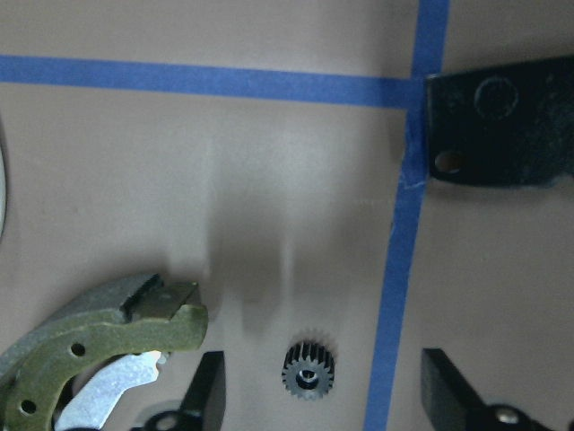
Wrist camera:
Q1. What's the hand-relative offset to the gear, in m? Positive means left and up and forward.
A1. [0.005, -0.009, 0.013]

